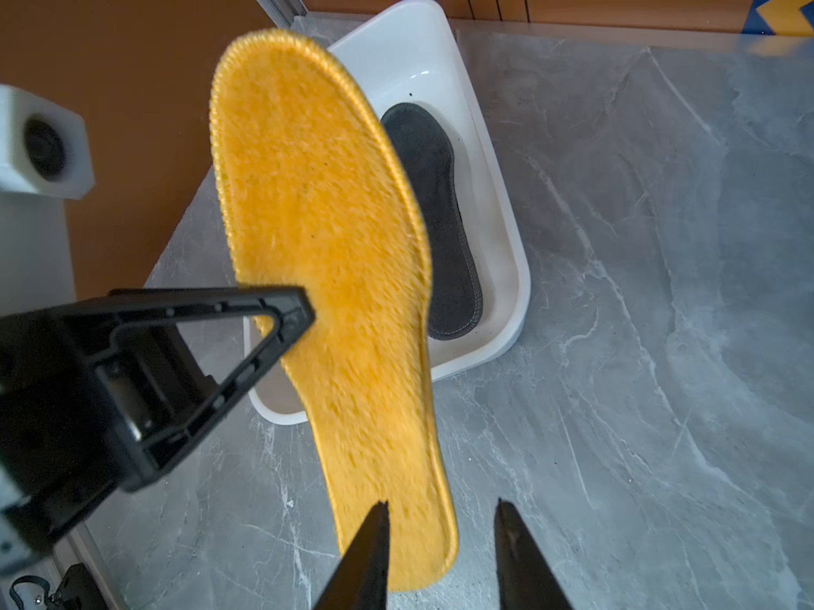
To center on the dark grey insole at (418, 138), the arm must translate left.
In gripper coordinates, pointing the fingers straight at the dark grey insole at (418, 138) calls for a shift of 2.7cm left and 7.4cm up.
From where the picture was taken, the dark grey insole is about 37.6cm away.
